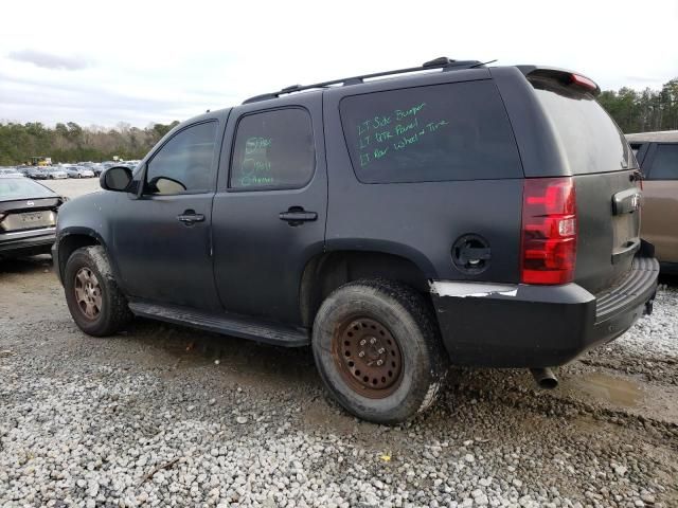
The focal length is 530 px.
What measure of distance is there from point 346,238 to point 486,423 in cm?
134

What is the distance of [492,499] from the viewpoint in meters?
2.39

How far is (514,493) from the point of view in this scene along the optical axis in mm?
2420

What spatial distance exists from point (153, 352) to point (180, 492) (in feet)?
6.66

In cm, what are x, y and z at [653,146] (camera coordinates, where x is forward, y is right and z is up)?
(583, 345, 118)

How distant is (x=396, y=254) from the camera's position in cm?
284

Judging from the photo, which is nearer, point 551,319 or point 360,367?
point 551,319

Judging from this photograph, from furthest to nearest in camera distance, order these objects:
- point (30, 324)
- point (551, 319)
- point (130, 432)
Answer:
point (30, 324) > point (130, 432) > point (551, 319)

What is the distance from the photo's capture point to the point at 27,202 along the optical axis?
308 inches

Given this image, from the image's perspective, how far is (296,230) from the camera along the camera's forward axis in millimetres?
3203

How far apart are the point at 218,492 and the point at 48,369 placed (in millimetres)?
2263

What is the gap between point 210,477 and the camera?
8.60 ft

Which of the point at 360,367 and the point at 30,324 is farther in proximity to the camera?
the point at 30,324

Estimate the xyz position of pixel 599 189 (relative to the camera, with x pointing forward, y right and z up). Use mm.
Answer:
(2727, 1338, 330)

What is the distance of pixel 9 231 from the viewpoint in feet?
24.8

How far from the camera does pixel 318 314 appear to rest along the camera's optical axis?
10.4 feet

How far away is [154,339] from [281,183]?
7.24ft

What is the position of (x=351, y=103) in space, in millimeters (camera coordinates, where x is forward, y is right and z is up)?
(3148, 72, 897)

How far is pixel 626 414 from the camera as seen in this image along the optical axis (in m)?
3.12

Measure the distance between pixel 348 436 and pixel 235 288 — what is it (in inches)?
49.4

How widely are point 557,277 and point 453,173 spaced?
2.36ft

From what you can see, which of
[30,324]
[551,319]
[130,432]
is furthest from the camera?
[30,324]
